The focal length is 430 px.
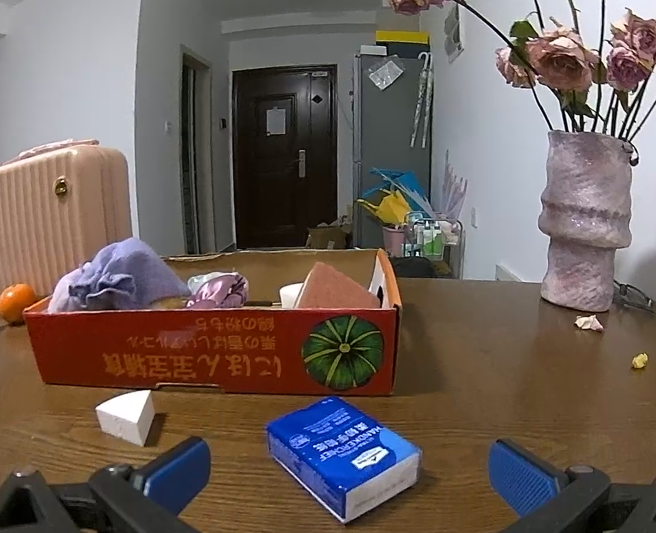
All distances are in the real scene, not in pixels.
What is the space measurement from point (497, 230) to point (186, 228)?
9.434 feet

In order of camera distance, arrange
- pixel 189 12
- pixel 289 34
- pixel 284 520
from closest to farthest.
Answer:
pixel 284 520
pixel 189 12
pixel 289 34

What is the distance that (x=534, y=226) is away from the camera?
120.0 centimetres

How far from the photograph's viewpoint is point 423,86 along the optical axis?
285.8 centimetres

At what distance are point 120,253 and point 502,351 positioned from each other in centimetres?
37.1

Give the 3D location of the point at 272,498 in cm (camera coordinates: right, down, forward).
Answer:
(-3.2, 12.3, 20.5)

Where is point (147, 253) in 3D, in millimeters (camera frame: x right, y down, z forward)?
(-168, -17, 378)

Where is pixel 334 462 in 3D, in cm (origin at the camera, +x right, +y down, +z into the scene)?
(0.2, 9.7, 19.9)

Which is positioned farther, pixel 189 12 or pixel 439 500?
pixel 189 12

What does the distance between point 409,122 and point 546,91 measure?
1.97 metres

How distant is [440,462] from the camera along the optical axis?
0.23m

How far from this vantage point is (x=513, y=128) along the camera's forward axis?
1358 mm

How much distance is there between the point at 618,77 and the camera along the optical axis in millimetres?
377

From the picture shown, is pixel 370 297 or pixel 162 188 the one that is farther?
pixel 162 188

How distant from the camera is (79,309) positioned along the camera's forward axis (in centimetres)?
32.0

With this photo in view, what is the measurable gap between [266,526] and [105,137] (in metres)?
3.04

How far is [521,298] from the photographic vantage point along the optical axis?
55.6 cm

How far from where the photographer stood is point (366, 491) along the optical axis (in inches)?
7.40

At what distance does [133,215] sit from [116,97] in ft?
2.78

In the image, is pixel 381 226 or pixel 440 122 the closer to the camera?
pixel 440 122

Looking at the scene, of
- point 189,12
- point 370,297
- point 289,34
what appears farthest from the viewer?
point 289,34

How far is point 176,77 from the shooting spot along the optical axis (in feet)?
10.51

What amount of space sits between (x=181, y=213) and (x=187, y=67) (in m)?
1.43
